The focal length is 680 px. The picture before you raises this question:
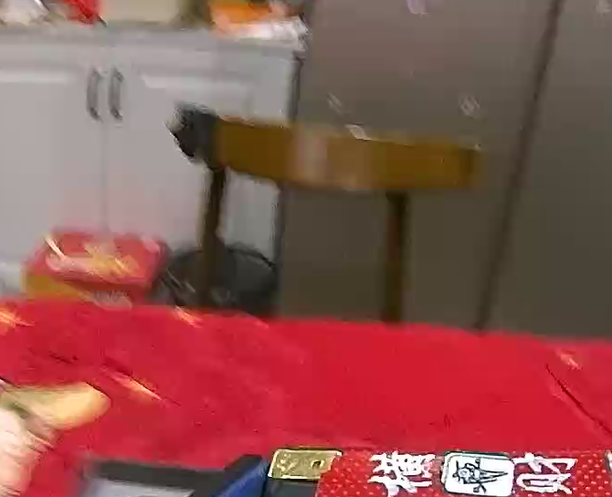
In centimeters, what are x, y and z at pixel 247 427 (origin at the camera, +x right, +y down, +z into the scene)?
(-3.5, 10.0, 38.1)

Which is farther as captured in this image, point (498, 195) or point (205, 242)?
point (498, 195)

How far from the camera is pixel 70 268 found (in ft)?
5.156

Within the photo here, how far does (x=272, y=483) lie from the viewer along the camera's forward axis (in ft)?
0.461

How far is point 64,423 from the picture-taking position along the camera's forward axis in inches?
14.43

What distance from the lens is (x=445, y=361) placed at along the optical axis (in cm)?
46.0

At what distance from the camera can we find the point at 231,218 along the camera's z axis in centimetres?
171.9

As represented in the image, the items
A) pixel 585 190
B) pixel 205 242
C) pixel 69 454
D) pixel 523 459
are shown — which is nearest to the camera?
pixel 523 459

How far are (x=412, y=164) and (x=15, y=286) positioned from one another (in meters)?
1.254

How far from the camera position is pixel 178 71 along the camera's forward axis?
157.8 centimetres

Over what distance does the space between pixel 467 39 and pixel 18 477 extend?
1.098m

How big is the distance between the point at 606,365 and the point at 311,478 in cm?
39.2

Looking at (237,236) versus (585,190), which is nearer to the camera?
(585,190)

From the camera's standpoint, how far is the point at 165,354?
436mm

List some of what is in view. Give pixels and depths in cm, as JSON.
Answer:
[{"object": "red lighter", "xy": [454, 491], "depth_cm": 13.4}, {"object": "steel fridge", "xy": [536, 10], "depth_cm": 116.8}]

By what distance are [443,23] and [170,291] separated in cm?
86.6

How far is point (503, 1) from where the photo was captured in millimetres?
1162

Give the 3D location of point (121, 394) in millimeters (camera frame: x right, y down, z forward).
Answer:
(-114, 85, 397)
